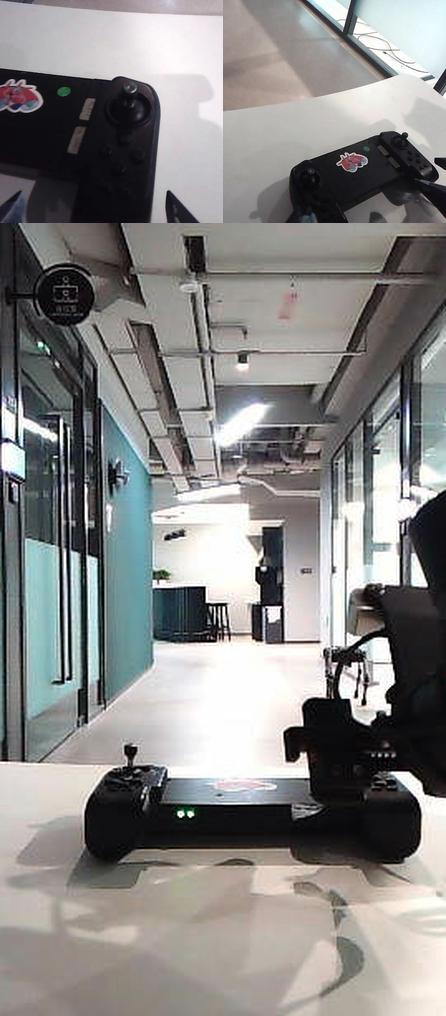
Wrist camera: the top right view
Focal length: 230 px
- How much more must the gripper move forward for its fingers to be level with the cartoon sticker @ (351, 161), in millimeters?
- Approximately 217 millimeters.
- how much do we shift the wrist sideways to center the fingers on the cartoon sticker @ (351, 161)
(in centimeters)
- Maybe 4.8 centimeters right.
